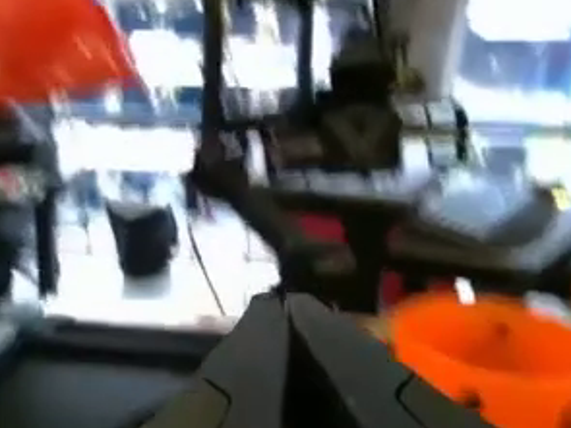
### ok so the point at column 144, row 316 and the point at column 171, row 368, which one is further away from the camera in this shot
point at column 144, row 316

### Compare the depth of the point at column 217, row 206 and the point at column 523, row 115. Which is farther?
point at column 523, row 115

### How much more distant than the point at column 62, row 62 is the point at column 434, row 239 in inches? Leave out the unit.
31.9

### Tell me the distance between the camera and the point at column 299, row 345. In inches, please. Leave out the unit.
3.5

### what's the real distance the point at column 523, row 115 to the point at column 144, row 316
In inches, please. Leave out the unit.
123.2

